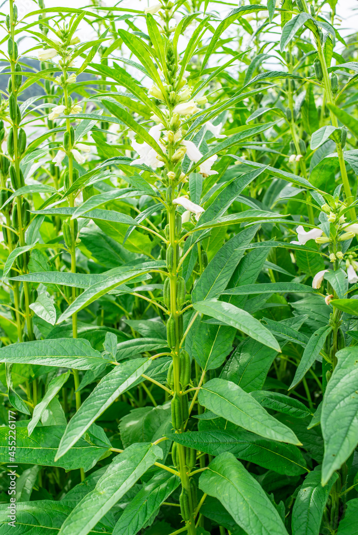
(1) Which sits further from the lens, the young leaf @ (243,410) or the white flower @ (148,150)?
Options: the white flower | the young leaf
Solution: the white flower
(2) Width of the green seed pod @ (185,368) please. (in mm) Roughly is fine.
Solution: 8 millimetres
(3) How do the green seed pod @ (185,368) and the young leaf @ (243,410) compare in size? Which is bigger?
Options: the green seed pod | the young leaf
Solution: the young leaf
